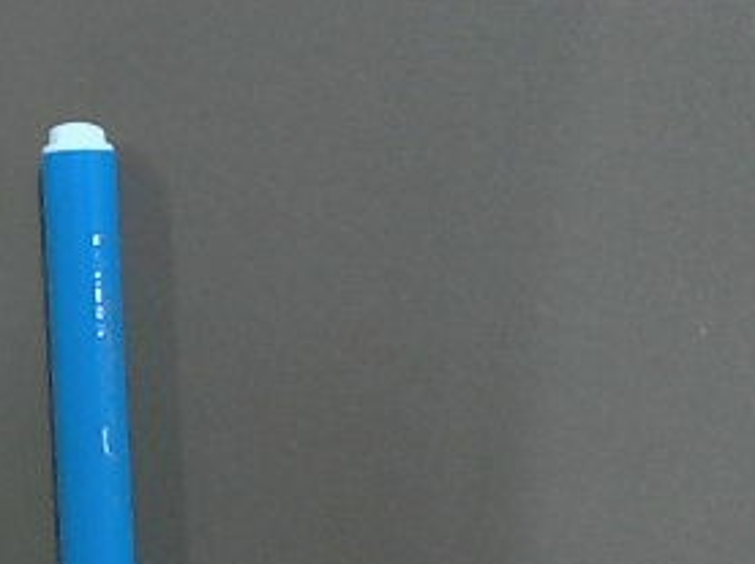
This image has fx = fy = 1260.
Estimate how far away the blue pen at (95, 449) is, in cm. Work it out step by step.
Actual size ~ 1.6 cm
Opposite edges: (54, 452), (130, 448)
Size in pixels = sqrt((130 - 54)**2 + (452 - 448)**2) = 76 px
Depth = focal length * actual size / size in pixels = 1260 * 1.6 / 76 = 26.5 cm
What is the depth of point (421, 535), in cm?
25.8
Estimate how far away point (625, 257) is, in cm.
25.5
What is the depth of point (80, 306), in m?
0.260
